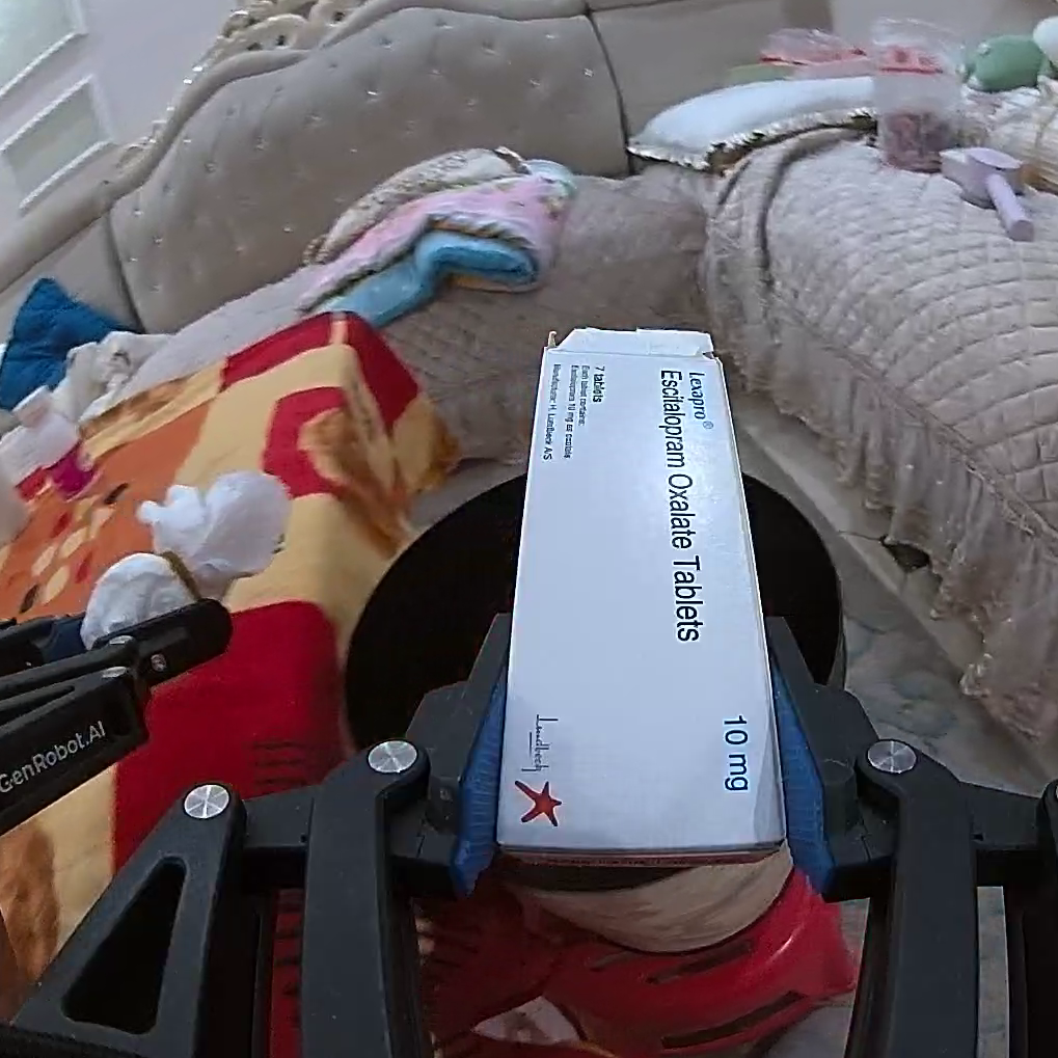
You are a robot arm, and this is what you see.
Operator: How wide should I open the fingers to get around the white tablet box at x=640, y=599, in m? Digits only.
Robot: 0.043
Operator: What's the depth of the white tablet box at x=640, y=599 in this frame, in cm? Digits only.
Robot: 10.8
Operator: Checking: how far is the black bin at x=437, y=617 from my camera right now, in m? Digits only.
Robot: 0.292
